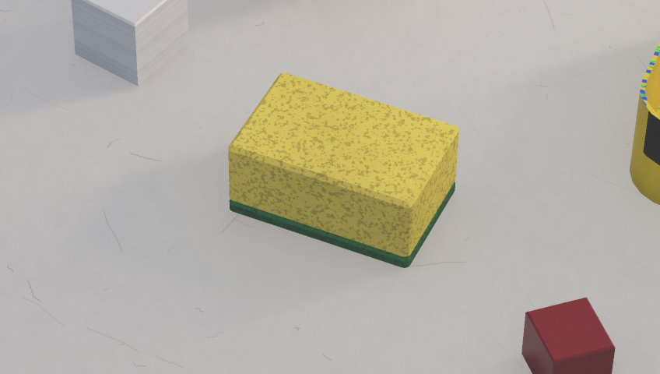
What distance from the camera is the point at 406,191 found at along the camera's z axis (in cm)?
111.1

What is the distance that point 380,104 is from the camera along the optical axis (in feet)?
3.775

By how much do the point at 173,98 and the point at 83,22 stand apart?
0.184 feet

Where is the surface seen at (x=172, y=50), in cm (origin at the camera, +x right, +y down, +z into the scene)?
(-7.6, -6.6, 122.8)

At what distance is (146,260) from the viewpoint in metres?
1.134

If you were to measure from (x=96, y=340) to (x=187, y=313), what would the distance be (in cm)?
4.2

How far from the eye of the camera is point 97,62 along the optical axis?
122.5 cm

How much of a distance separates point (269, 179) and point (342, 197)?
35mm

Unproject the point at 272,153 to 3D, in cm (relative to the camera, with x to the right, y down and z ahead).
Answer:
(-2.6, -1.5, 112.6)

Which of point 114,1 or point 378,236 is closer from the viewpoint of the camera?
point 378,236

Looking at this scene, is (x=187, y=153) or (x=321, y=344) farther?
(x=187, y=153)

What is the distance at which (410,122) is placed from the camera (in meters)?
1.142

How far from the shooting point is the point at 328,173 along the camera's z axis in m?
1.118

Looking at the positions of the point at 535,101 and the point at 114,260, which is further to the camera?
the point at 535,101

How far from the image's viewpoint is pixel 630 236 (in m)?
1.149

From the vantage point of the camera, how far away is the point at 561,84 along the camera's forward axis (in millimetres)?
1222

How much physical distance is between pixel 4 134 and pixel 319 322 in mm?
188
